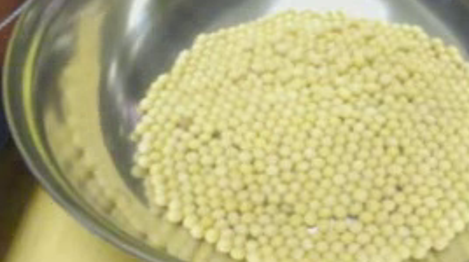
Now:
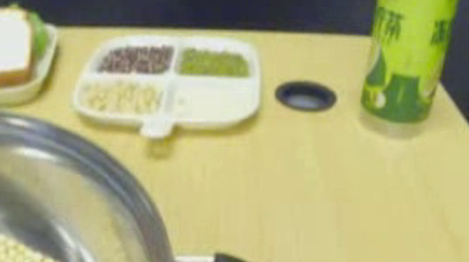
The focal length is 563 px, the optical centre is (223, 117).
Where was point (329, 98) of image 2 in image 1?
out of view
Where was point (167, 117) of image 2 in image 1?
out of view
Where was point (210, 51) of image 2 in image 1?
out of view
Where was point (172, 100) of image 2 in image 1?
out of view
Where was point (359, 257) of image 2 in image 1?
out of view
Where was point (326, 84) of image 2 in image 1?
out of view
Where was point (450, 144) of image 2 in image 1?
out of view
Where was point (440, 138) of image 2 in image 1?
out of view
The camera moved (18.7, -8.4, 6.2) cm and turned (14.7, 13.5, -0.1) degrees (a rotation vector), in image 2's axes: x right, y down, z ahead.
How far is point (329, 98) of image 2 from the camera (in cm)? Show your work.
Same point in image 1: out of view, so can't triangulate
Estimated depth ≈ 50.9 cm
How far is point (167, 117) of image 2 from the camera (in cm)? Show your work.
Same point in image 1: out of view, so can't triangulate
Estimated depth ≈ 44.5 cm
